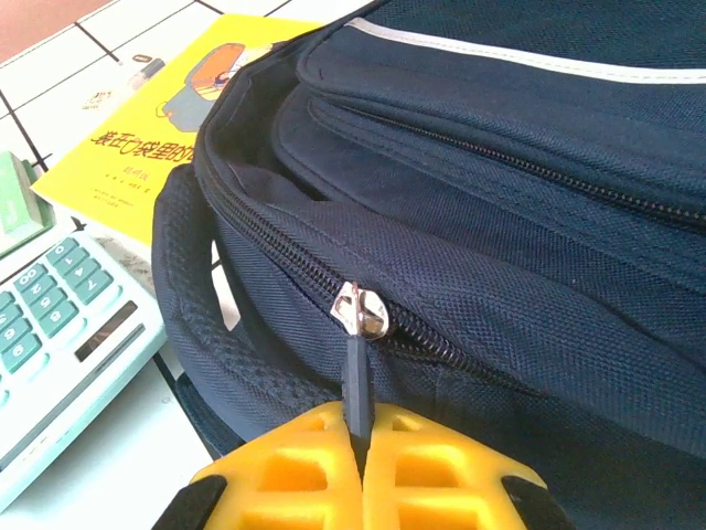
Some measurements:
Operator: So how far away from us is the bag at (x=496, y=166) in this picture?
Robot: ~5.3 inches.
Operator: How far is point (x=222, y=130) from me, looking through this camera?
Robot: ~7.0 inches.
Operator: Tell me which of point (x=95, y=391) and point (x=458, y=330) is more distant from the lens.
Robot: Point (x=95, y=391).
Operator: Calculate the distance from the bag at (x=496, y=166) to the silver slider at (x=362, y=309).
Robot: ~2.7 inches.
Operator: Please report the distance between the lens and point (x=95, y=262).
Robot: ~9.1 inches.
Operator: At what distance from the camera does the silver slider at (x=362, y=309) appear?
Robot: ~3.7 inches.
Operator: the camera and point (x=45, y=203) more than 6 inches apart?
Robot: Yep.
